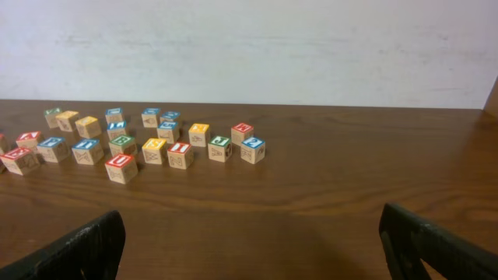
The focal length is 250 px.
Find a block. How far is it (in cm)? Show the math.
Pixel: (120, 165)
Edges: (118, 155), (126, 182)
Size in pixels = sqrt((126 - 118)^2 + (182 - 155)^2) = 28 px
True size: about 4.3 cm
Distance = focal length * true size / size in pixels = 250 * 4.3 / 28 = 38.4 cm
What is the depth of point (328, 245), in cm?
28.1
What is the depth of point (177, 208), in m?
0.33
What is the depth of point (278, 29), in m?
0.53
